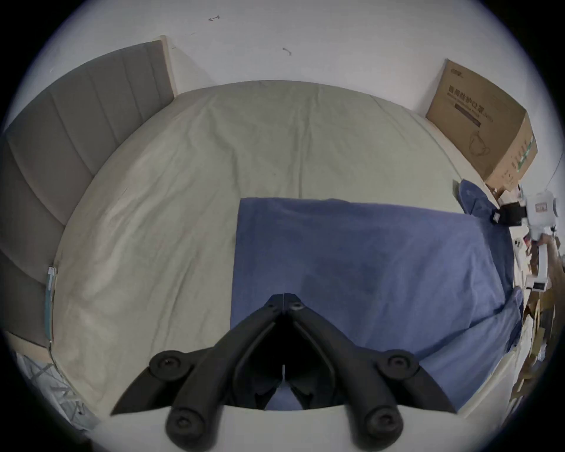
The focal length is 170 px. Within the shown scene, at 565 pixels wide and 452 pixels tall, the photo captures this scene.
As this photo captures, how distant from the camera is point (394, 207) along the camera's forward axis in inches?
7.95

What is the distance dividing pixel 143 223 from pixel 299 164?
23.8 cm

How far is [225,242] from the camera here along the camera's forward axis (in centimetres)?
16.8

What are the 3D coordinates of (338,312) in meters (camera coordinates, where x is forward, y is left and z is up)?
(0.135, -0.051, -0.079)

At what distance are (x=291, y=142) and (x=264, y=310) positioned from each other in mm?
270

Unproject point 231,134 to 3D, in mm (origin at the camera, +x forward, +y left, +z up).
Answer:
(281, 99, 177)

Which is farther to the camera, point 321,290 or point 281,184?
point 281,184

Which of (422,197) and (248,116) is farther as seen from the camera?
(248,116)

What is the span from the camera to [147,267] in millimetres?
145

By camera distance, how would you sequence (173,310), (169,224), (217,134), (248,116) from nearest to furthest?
1. (173,310)
2. (169,224)
3. (217,134)
4. (248,116)

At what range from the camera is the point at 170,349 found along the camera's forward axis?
10.5cm

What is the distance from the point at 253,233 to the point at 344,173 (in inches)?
6.38

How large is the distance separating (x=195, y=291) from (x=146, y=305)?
0.063m

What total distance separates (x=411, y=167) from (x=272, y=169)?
292 millimetres

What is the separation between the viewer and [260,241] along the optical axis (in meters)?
0.169

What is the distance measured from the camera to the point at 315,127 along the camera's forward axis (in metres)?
0.310

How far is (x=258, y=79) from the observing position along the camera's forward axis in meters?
0.603

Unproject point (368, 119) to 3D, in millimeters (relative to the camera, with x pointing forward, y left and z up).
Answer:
(380, -250, 313)

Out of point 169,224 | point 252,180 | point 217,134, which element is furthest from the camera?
point 217,134

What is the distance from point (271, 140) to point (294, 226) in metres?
0.182

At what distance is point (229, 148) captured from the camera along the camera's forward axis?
25.6 cm

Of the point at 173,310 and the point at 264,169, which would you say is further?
the point at 264,169

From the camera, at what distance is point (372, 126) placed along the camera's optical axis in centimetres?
35.1
